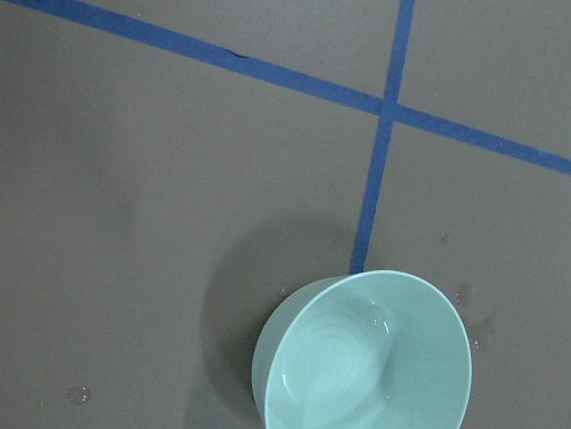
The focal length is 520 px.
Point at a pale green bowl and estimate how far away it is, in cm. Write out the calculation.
Location: (363, 358)
Edge pixels: (252, 384), (470, 384)
Size in the image = 470 − 252 = 218 px
Actual size ≈ 11.7 cm
Distance = focal length × actual size ÷ size in the image = 520 × 11.7 ÷ 218 = 27.9 cm
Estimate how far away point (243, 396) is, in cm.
28.0
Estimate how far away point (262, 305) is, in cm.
28.0
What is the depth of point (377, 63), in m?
0.291
